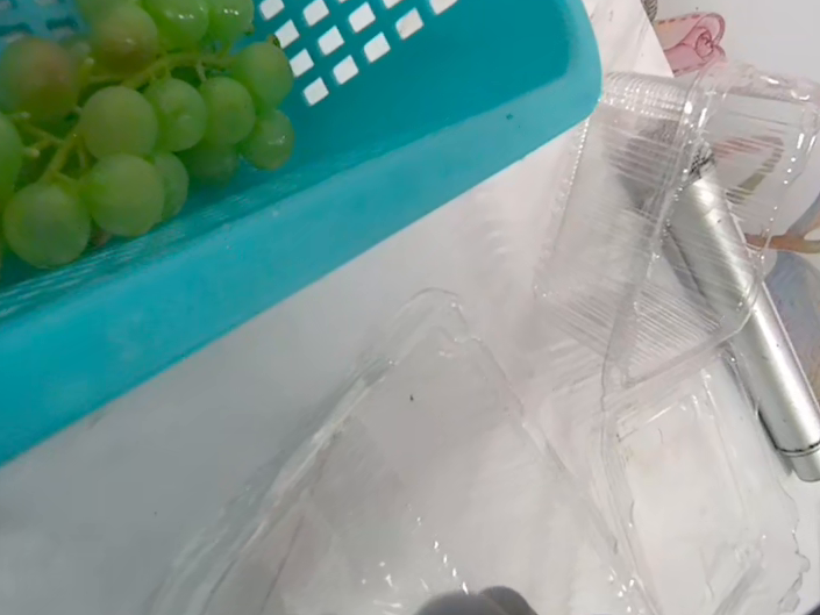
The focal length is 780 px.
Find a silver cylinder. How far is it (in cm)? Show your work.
Pixel: (748, 340)
Edge pixels: (685, 180), (813, 480)
Span in pixels = sqrt((813 - 685)**2 + (480 - 180)**2) = 326 px
Real span ~ 20.1 cm
Depth = focal length * real span / span in pixels = 780 * 20.1 / 326 = 48.1 cm
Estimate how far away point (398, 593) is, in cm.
25.2
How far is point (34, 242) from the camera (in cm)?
17.2
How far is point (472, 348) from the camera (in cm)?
31.9
